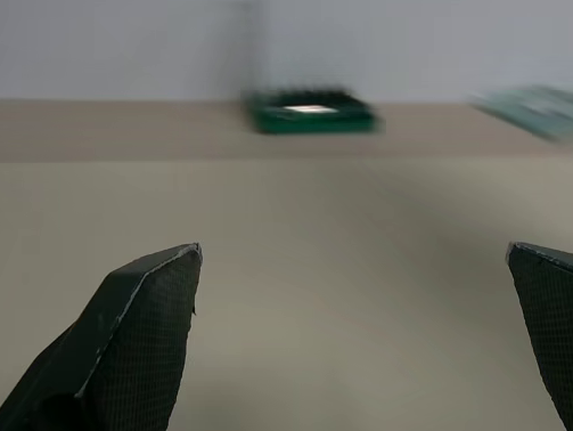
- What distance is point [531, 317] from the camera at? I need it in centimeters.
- roughly 9.0 cm
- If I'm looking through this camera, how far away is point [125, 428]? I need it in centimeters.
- roughly 6.5 cm
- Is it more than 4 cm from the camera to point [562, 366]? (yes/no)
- yes
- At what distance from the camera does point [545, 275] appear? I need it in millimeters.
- roughly 84 mm
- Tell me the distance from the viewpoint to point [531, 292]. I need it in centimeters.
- roughly 9.0 cm
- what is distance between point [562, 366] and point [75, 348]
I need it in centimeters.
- roughly 8.1 cm
